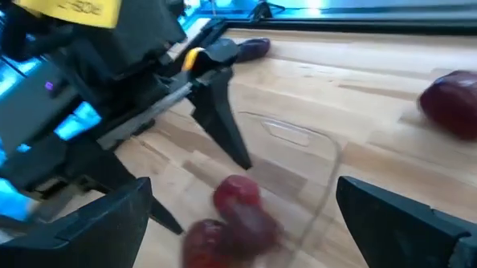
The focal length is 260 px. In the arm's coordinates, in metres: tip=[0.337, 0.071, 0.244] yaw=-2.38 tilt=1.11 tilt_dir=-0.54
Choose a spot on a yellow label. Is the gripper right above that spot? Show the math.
Yellow label: at (83, 10)
Spot straight below the gripper: below the image
Offset right in the image: about -0.053 m
Offset up in the image: about 0.077 m
Image right, in the arm's axes = (cos(yaw), sin(yaw)) = (cos(-2.38), sin(-2.38)) = (-0.724, -0.690)
Image up, in the arm's axes = (-sin(yaw), cos(yaw)) = (0.690, -0.724)
Move = offset right * image right + offset up * image up = -0.053 * (-0.724, -0.690) + 0.077 * (0.690, -0.724) = (0.092, -0.019) m
New position = tip + move = (0.337, 0.071) + (0.092, -0.019) = (0.429, 0.052) m
Distance to move = sqrt(0.092^2 + (-0.019)^2) = 0.094 m
Lined up (within 0.02 m)? 0.094 >= 0.02, so no
